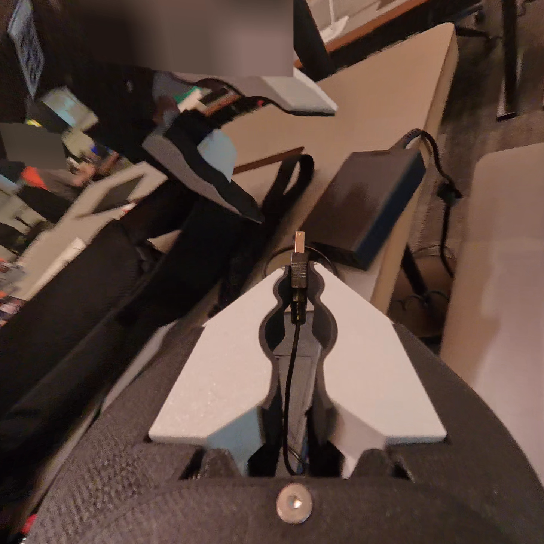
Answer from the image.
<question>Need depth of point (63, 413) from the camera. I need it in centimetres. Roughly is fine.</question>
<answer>34 cm</answer>
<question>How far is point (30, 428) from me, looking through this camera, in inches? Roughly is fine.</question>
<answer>13 in</answer>
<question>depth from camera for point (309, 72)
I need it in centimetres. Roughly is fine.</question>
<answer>60 cm</answer>
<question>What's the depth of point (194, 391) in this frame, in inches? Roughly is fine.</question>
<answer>3 in</answer>
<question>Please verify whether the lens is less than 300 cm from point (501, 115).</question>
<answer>yes</answer>
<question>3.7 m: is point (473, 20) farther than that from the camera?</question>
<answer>no</answer>
